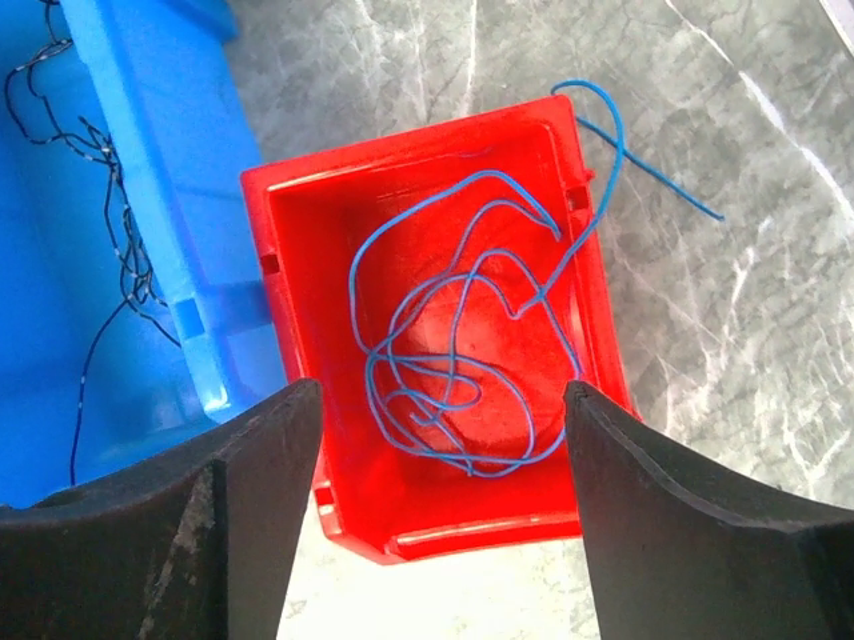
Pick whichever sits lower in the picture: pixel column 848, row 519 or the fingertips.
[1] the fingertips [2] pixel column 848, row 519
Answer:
[2] pixel column 848, row 519
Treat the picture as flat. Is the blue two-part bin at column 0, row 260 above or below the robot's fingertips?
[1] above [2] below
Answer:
[1] above
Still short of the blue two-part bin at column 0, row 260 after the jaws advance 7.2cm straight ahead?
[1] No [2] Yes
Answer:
[2] Yes
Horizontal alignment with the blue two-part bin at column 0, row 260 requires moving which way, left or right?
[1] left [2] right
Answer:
[1] left
